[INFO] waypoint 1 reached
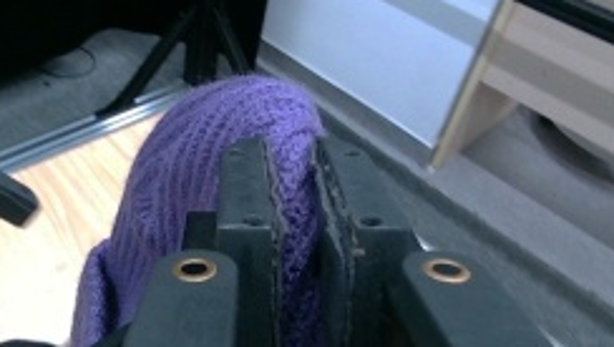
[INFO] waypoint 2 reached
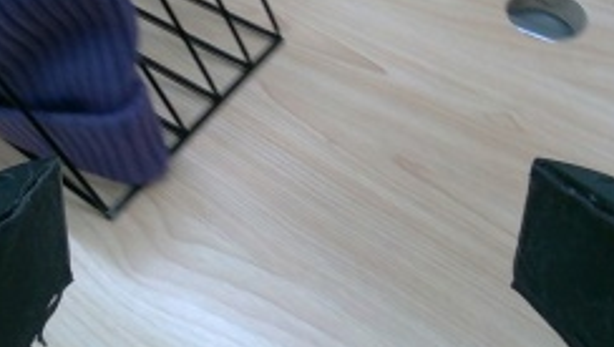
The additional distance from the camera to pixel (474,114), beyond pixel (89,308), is 7 cm.
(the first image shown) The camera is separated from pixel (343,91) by 179 cm.
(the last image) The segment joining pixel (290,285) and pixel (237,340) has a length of 4 cm.
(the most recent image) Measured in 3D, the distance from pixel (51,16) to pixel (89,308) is 14 cm.
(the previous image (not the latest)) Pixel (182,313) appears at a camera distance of 6 cm.
